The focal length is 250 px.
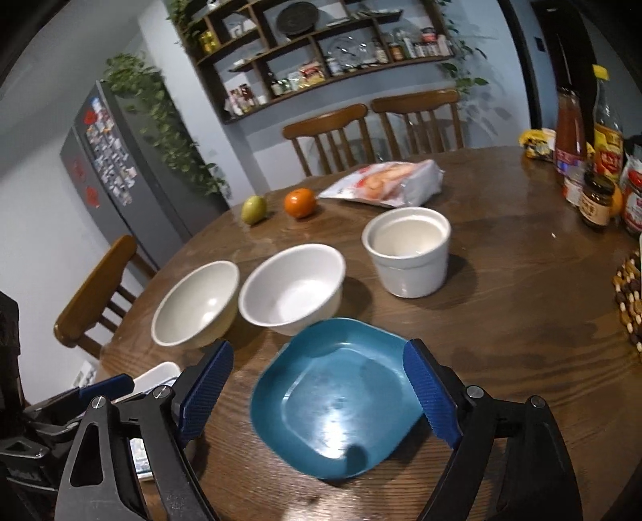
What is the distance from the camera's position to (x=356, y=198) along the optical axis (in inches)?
15.65

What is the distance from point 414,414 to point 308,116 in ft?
4.704

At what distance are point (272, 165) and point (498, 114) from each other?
55.95 inches

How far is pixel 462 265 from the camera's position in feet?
0.790

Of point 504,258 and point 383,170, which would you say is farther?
point 383,170

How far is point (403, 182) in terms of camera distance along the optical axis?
314mm

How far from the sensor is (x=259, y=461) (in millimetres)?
160

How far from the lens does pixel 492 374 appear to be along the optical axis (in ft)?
0.485

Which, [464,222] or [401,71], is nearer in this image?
[464,222]

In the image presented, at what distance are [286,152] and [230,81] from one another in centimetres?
60.2

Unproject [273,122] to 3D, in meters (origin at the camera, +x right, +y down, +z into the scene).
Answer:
(-0.269, -0.889, 1.240)

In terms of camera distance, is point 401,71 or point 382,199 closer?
point 382,199

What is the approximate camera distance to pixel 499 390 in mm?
136

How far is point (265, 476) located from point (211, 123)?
60.04 inches

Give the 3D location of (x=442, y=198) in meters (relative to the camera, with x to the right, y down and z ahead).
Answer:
(0.200, -0.122, 0.351)

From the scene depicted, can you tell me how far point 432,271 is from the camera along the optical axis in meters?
0.206

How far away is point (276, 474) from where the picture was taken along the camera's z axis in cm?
14.8

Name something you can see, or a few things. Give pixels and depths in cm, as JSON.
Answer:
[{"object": "fridge", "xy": [120, 168], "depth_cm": 91.5}, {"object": "rounded-square blue plate", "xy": [337, 400], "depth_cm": 18.4}]
